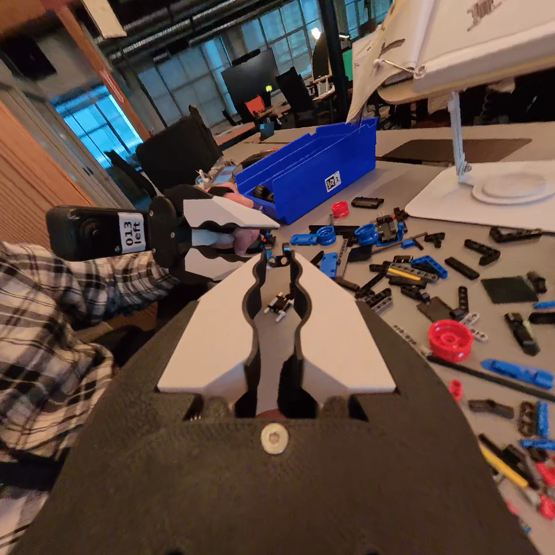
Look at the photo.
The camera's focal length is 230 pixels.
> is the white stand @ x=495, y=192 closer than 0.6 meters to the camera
Yep
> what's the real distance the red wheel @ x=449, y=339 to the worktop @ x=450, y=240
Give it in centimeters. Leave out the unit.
15.8
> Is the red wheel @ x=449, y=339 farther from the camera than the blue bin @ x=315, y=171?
Nope
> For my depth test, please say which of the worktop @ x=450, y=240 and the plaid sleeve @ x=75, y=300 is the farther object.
plaid sleeve
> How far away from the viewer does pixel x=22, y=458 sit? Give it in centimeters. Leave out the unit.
17.3
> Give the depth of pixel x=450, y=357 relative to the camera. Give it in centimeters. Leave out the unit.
19.6
